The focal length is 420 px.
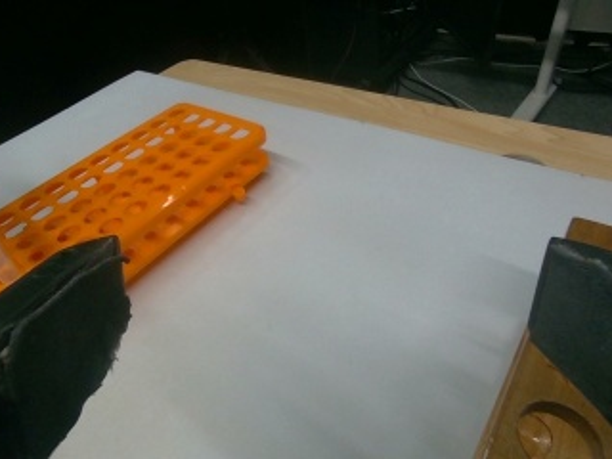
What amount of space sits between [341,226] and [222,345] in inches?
5.07

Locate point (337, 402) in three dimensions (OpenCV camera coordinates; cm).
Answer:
(1.7, 9.6, 23.0)

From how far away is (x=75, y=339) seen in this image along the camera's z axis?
6.7 cm

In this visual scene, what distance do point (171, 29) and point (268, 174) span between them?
1.243 m

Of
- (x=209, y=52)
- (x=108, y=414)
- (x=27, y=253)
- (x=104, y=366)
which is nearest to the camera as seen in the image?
(x=104, y=366)

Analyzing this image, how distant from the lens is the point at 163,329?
0.279 m

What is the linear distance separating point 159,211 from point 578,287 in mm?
274

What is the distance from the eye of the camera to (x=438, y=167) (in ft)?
1.206

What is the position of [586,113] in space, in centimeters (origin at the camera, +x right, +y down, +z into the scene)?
(95.9, -39.7, 146.8)

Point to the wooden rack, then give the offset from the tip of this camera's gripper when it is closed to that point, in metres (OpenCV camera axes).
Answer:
[551,431], offset (0.074, 0.057, 0.021)

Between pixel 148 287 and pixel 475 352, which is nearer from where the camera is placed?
pixel 475 352

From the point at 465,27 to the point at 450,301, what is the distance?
5.665 feet

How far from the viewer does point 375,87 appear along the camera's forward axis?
67.06 inches

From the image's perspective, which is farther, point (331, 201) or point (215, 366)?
point (331, 201)

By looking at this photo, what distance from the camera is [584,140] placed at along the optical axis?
40.2 centimetres

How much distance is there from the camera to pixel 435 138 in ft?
1.430

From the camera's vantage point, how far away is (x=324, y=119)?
0.451 meters

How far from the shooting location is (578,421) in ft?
0.437
